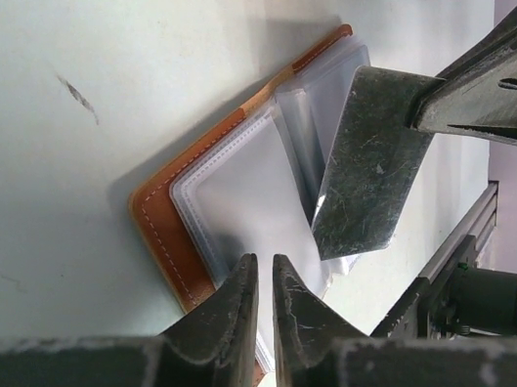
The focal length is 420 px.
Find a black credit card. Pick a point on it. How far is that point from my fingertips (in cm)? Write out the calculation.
Where the fingertips would meet: at (263, 264), depth ≈ 14.9 cm
Black credit card: at (365, 164), depth ≈ 17.7 cm
Ahead = object depth - fingertip depth = 17.7 - 14.9 = 2.8 cm
Right of the fingertips ≈ 4.2 cm
Down from the fingertips ≈ -3.9 cm
Distance = √(ahead² + right² + down²) = √(2.8² + 4.2² + (-3.9)²) = 6.4 cm
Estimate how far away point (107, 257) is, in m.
0.118
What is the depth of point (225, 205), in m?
0.142
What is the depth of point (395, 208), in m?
0.194
